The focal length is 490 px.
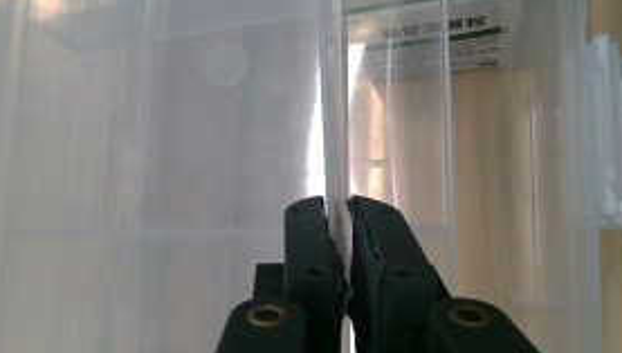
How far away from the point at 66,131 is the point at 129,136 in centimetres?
3.4

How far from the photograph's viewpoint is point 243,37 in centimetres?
20.4

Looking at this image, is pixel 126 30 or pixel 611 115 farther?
pixel 126 30

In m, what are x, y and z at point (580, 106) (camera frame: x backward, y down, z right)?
(-0.172, -0.023, 0.091)

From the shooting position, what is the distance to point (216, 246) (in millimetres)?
193

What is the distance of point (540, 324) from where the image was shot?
24.6 centimetres

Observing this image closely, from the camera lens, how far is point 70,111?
221mm

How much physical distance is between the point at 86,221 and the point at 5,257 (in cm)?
4.7

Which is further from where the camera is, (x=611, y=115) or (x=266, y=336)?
(x=611, y=115)

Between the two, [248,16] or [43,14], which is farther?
[43,14]

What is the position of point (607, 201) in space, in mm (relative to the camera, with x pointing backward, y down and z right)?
(-163, 8, 97)

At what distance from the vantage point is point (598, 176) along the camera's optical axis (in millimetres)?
166

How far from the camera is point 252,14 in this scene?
0.672 ft

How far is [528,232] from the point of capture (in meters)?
0.256

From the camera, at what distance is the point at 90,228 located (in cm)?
21.0

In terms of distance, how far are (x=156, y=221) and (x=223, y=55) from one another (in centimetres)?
7.5

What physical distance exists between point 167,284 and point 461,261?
0.155 m

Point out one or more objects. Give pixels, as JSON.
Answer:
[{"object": "clear plastic organizer box", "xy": [149, 167]}]
